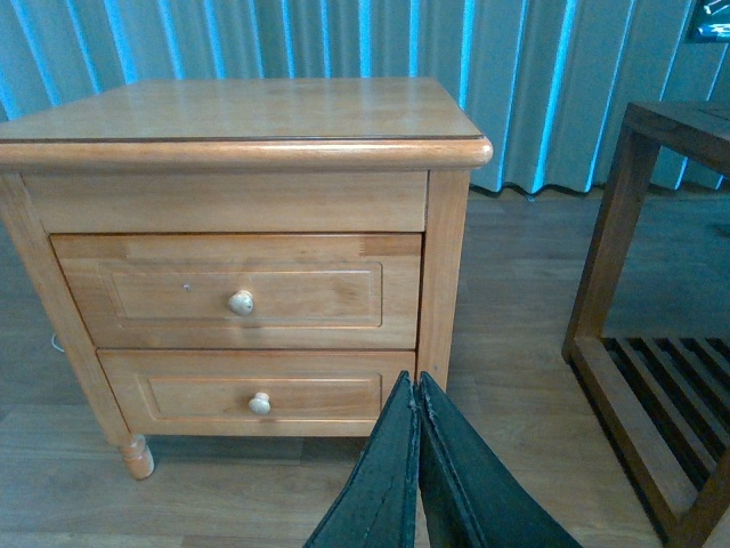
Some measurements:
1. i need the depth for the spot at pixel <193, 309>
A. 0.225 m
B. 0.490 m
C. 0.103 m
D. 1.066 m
B.
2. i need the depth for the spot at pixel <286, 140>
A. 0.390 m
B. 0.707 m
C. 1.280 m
A.
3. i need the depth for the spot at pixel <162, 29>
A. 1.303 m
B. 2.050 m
A.
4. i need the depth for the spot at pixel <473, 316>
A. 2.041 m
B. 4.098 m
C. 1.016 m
C.
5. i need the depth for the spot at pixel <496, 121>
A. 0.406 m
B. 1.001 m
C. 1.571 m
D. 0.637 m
C.
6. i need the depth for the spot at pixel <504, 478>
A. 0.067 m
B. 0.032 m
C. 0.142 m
A.
